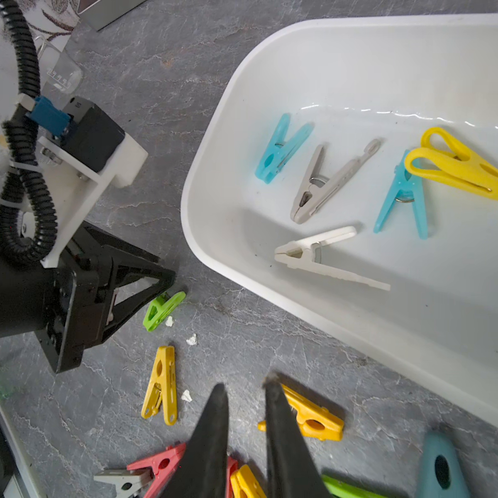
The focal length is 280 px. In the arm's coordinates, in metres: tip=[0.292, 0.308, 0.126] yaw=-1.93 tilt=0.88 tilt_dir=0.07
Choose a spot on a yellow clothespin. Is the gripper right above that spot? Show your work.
Yellow clothespin: pixel (310, 421)
Where the gripper would land: (316, 371)
Offset right in the image: about -0.004 m
Offset up in the image: about -0.026 m
Image right, in the arm's axes = (cos(yaw), sin(yaw)) = (cos(-1.93), sin(-1.93)) = (-0.352, -0.936)
Image up, in the arm's axes = (-sin(yaw), cos(yaw)) = (0.936, -0.352)
Move = offset right * image right + offset up * image up = -0.004 * (-0.352, -0.936) + (-0.026) * (0.936, -0.352) = (-0.023, 0.013) m
New position = tip + move = (0.292, 0.308) + (-0.023, 0.013) = (0.269, 0.321) m
Length of the move = sqrt((-0.023)^2 + 0.013^2) = 0.026 m
Lined up (within 0.02 m)? 0.026 >= 0.02, so no
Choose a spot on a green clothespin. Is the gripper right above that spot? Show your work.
Green clothespin: pixel (163, 309)
Where the gripper would land: (316, 371)
Offset right in the image: about -0.128 m
Offset up in the image: about 0.042 m
Image right, in the arm's axes = (cos(yaw), sin(yaw)) = (cos(-1.93), sin(-1.93)) = (-0.352, -0.936)
Image up, in the arm's axes = (-sin(yaw), cos(yaw)) = (0.936, -0.352)
Move = offset right * image right + offset up * image up = -0.128 * (-0.352, -0.936) + 0.042 * (0.936, -0.352) = (0.084, 0.105) m
New position = tip + move = (0.292, 0.308) + (0.084, 0.105) = (0.376, 0.413) m
Length of the move = sqrt(0.084^2 + 0.105^2) = 0.134 m
Lined up (within 0.02 m)? 0.134 >= 0.02, so no
